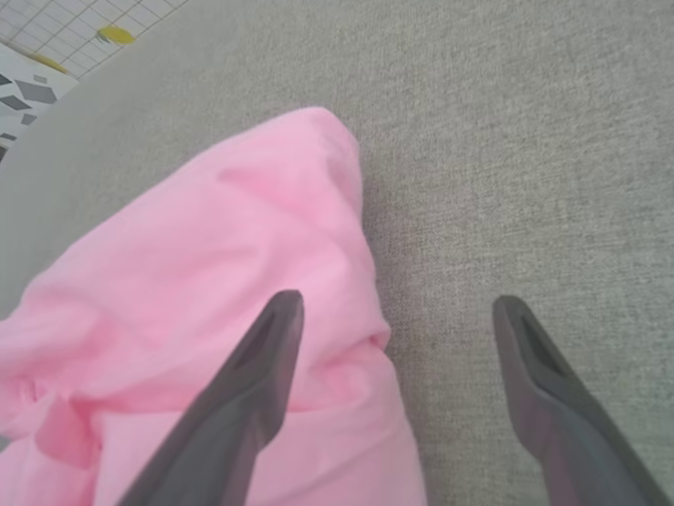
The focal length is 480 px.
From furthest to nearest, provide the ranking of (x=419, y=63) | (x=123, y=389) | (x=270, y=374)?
1. (x=419, y=63)
2. (x=123, y=389)
3. (x=270, y=374)

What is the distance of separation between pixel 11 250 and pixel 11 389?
31.2cm

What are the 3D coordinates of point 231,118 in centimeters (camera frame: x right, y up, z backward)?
(-5.4, 7.0, -25.8)

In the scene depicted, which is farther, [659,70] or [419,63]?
[419,63]

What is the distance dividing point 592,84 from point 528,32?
0.03 meters

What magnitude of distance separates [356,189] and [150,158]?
0.20m

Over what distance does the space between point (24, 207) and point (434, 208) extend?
1.363 ft

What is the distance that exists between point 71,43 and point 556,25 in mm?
1238

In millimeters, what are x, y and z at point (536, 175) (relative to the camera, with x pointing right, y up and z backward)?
(60, 23, -140)

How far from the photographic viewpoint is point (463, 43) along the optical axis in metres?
0.17

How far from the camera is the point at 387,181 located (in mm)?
176

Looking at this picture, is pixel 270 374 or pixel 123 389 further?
pixel 123 389

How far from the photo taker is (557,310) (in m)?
0.12

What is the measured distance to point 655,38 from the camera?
130 millimetres

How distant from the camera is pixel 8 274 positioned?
40.3 cm

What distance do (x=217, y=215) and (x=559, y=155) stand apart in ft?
0.33

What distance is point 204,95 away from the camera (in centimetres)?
28.7

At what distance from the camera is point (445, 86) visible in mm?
173

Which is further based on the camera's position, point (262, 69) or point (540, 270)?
point (262, 69)

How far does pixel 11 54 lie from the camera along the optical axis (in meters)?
1.17

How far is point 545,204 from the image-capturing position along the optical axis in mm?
136

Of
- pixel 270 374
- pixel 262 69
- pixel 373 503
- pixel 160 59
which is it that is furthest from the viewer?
pixel 160 59

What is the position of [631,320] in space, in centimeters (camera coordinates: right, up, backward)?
(7.3, -1.7, -11.3)
